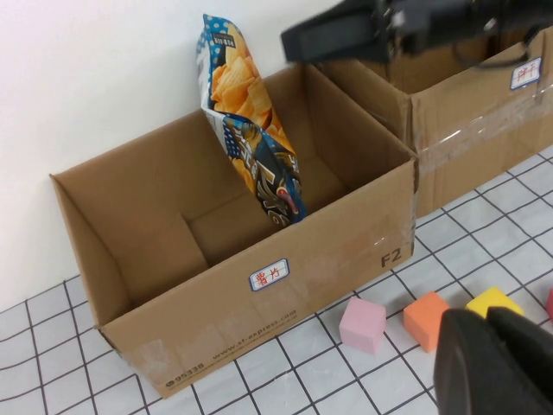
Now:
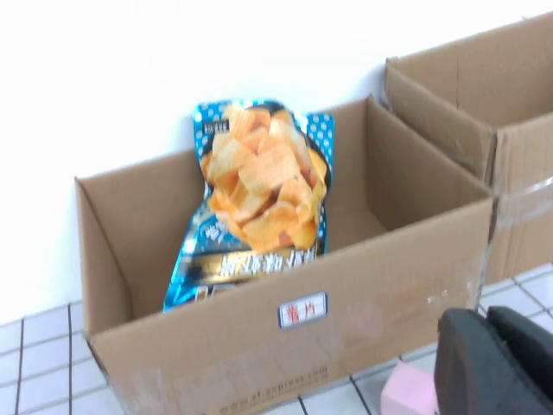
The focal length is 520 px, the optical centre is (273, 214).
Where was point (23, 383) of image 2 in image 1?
[41, 356]
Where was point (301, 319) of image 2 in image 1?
[269, 282]
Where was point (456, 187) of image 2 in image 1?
[385, 147]
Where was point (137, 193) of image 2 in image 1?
[108, 181]
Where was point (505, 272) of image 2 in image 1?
[434, 205]
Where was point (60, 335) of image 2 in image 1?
[63, 311]
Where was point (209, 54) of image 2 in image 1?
[152, 48]
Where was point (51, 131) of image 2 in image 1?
[20, 141]
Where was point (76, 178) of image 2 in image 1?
[51, 175]
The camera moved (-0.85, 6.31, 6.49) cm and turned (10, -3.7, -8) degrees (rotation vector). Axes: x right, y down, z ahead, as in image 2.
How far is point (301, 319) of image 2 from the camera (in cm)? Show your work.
In image 1: (269, 282)
Lens distortion: small
Corrected for the turn = (269, 282) rotated by (-10, 3.7, 8) degrees = (287, 378)
Disparity in y = 378 - 319 = 59 px
Pixels from centre = 378 - 214 = 164 px
Depth = (focal length · move down - pixels from centre · move ahead) / disparity = (520 · 6.31 - 164 · 6.49) / 59 = (3281.2 - 1064.36) / 59 = 2216.84 / 59 = 37.6 cm
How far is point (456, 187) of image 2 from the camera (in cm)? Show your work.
In image 1: (385, 147)
Lens distortion: small
Corrected for the turn = (385, 147) rotated by (-10, 3.7, 8) degrees = (422, 256)
Disparity in y = 256 - 187 = 69 px
Pixels from centre = 256 - 214 = 42 px
Depth = (focal length · move down - pixels from centre · move ahead) / disparity = (520 · 6.31 - 42 · 6.49) / 69 = (3281.2 - 272.58) / 69 = 3008.62 / 69 = 43.6 cm
